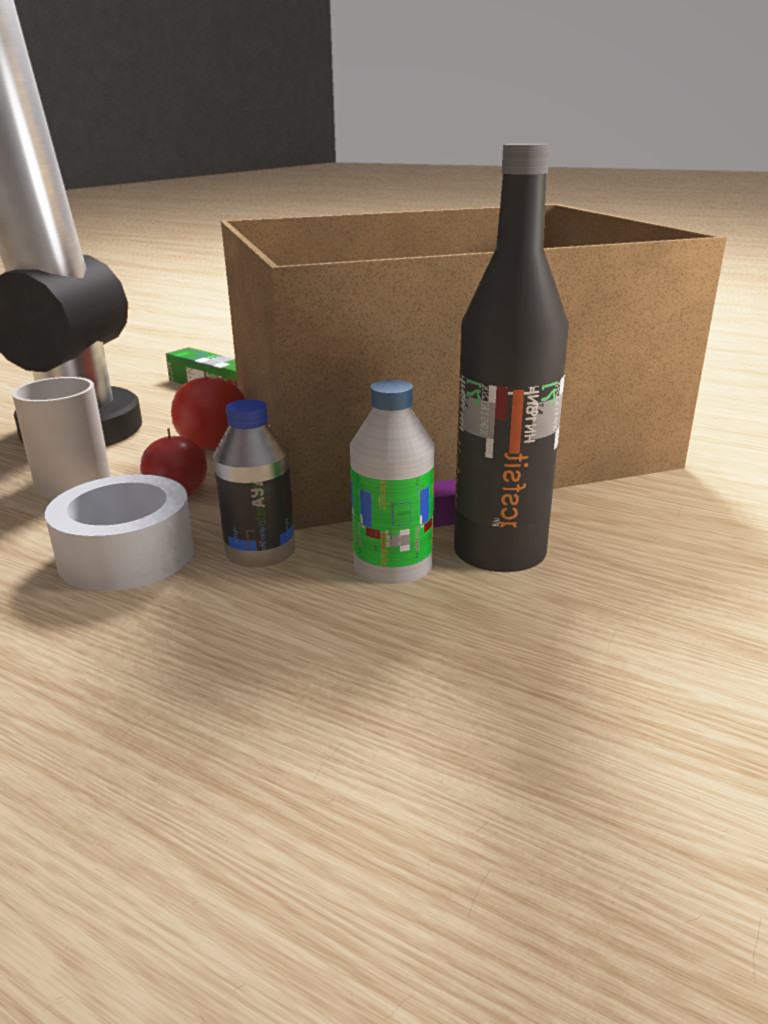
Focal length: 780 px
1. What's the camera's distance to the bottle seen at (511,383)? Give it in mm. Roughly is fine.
approx. 536 mm
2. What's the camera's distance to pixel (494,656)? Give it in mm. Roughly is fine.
approx. 512 mm
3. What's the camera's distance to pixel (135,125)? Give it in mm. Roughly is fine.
approx. 4053 mm
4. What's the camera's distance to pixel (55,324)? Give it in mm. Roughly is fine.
approx. 768 mm
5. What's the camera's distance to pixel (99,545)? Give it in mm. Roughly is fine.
approx. 570 mm
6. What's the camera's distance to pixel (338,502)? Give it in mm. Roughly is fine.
approx. 672 mm
